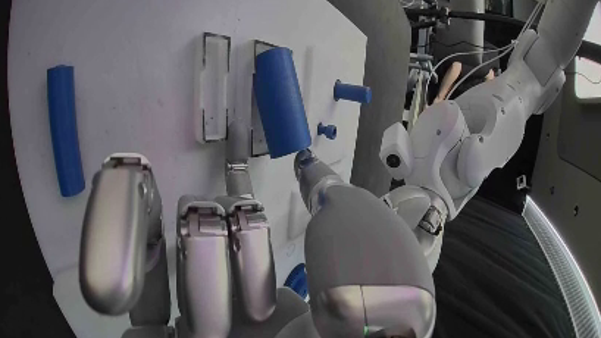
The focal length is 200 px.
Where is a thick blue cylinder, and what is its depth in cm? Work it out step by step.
Pixel: (276, 88)
Endpoints: (259, 107), (302, 97)
Apparent size = sqrt((302 - 259)^2 + (107 - 97)^2) = 44 px
True size: about 3.0 cm
Depth = focal length * true size / apparent size = 200 * 3.0 / 44 = 13.6 cm
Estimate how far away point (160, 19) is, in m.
0.09
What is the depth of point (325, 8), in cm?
18.7
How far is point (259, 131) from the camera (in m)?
0.14
